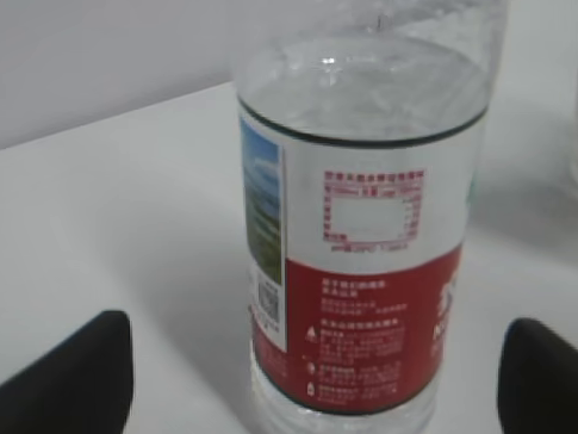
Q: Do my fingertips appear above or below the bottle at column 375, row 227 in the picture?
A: In the picture, the fingertips are below the bottle at column 375, row 227.
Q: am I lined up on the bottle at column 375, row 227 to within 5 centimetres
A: Yes.
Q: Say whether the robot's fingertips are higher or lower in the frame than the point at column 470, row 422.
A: In the frame, the robot's fingertips appear higher than the point at column 470, row 422.
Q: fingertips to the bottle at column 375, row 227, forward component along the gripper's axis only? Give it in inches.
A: 0.6 inches from the fingertips.
